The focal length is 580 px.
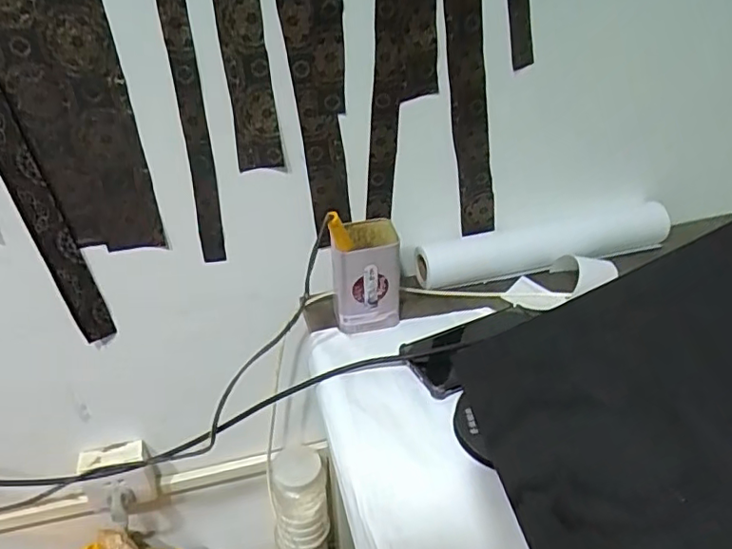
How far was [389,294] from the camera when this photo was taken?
2.135 feet

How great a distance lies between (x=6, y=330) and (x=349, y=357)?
1.336 feet

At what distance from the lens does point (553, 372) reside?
0.224 meters

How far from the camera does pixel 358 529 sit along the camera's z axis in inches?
19.08

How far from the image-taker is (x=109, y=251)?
0.657 metres

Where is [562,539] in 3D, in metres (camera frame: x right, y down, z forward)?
(0.063, 0.084, 0.185)

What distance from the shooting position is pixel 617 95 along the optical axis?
702 mm

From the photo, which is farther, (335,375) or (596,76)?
(596,76)

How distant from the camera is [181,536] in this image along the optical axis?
971 mm

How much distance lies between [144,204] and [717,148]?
0.692 m

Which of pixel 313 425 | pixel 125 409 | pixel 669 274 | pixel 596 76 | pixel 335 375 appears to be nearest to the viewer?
pixel 669 274

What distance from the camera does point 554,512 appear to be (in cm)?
19.1

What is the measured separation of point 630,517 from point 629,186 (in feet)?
2.144

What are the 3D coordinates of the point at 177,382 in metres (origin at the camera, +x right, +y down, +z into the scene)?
(-0.255, 0.146, 0.785)

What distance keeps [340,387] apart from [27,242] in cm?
37.3

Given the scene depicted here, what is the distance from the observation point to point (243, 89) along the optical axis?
593 mm

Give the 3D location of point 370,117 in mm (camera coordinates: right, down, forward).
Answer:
(5, -176, 649)

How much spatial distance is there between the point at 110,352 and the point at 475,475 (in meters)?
0.481

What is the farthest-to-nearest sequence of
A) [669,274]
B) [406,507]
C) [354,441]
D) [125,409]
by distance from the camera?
[125,409] > [354,441] > [406,507] > [669,274]

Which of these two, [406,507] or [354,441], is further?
[354,441]

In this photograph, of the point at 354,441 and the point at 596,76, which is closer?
the point at 354,441

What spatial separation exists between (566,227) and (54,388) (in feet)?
2.274

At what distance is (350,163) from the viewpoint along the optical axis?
2.176ft
